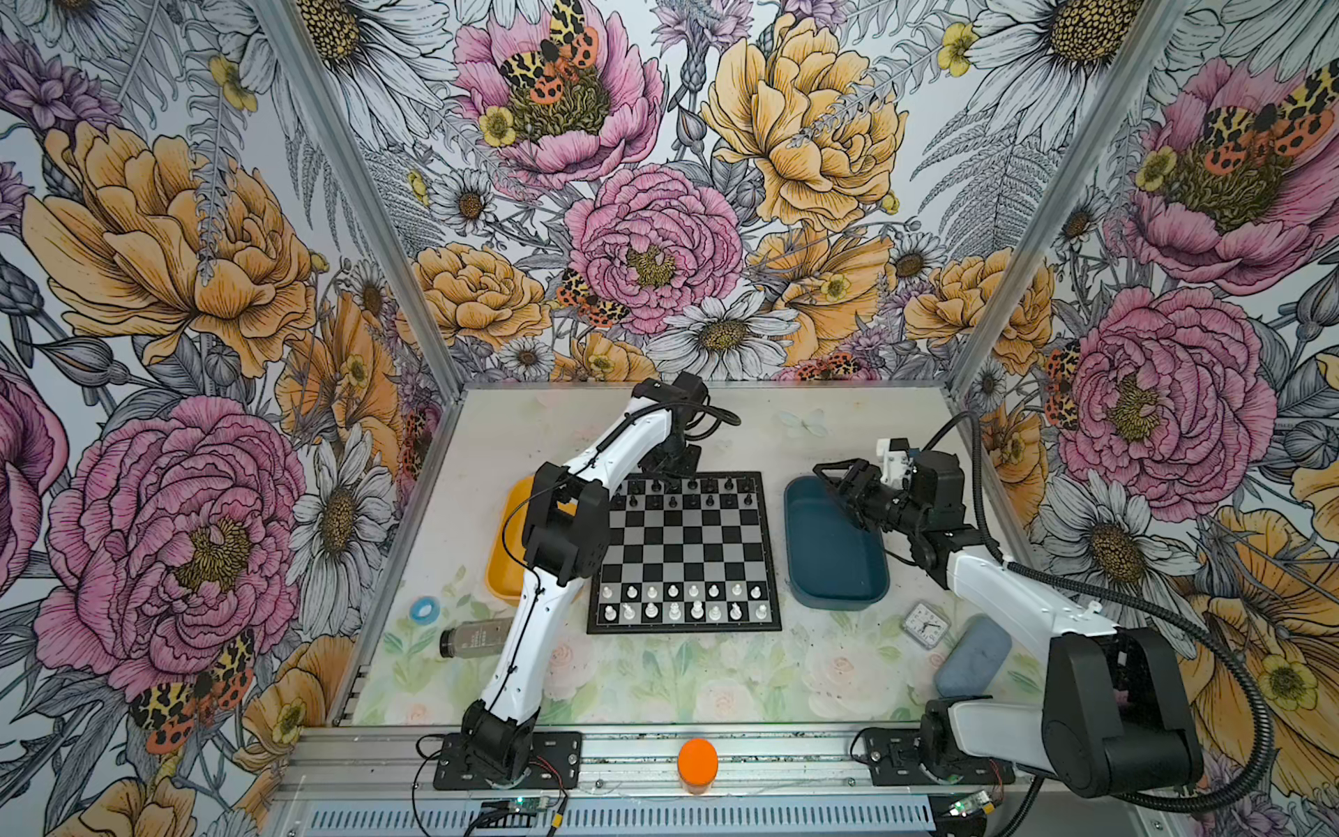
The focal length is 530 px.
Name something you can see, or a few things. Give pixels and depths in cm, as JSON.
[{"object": "aluminium front rail", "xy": [357, 762], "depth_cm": 76.9}, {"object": "small white square clock", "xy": [924, 623], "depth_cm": 86.3}, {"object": "small blue tape ring", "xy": [425, 610], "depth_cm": 89.0}, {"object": "black white chessboard", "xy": [681, 552], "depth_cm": 94.7}, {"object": "grey blue oval object", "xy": [973, 662], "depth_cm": 81.2}, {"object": "teal plastic tray", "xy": [837, 561], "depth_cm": 93.0}]
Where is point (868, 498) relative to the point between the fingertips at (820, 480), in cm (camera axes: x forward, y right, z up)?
-9.2, 4.7, -1.8
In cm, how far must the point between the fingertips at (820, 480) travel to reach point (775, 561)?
18.0
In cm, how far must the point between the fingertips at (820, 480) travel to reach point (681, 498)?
27.6
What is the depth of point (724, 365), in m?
1.24
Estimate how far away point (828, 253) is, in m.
1.02
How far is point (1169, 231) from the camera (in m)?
0.73
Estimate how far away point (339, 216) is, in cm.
87.3
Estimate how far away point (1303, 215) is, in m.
0.58
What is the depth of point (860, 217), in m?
0.97
